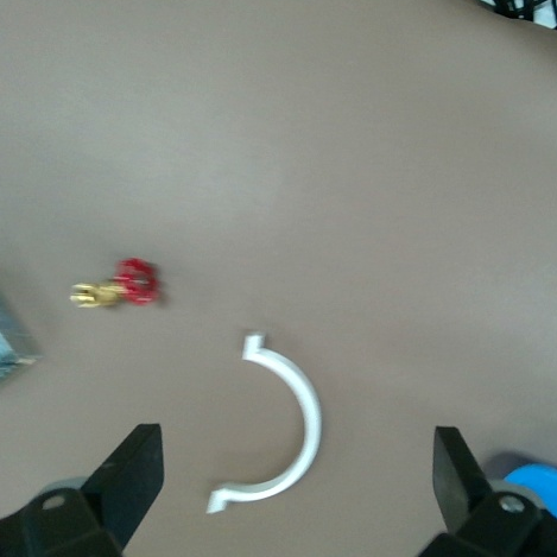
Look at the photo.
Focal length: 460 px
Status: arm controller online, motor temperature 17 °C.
- Would the white C-shaped clip seen at column 312, row 425 remain out ahead of the end effector after it moves 0.7 m forward? Answer in JSON.
- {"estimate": false}
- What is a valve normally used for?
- Controlling the flow of fluid or gas
- How far to go forward till I'm level with the red valve seen at column 122, row 284? Measure in metres. Answer in JSON.
- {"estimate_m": 0.305}
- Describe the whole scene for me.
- A plain grey-beige surface holds a white curved piece near the middle and a small brass fitting with a red handle to its left. Black gripper fingers reach in from the two lower corners. Parts of other objects show at the edges, including something bright blue at the lower right and something clear or bluish at the left.
- What is the lateral distance, with direction, from the gripper tips to the red valve seen at column 122, row 284? Measure in metres. Answer in JSON. Use signs: + is left.
- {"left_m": 0.197}
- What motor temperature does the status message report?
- 17 °C
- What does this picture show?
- It shows a view past a gripper's black fingers of a few small objects scattered on a plain, light-coloured surface.
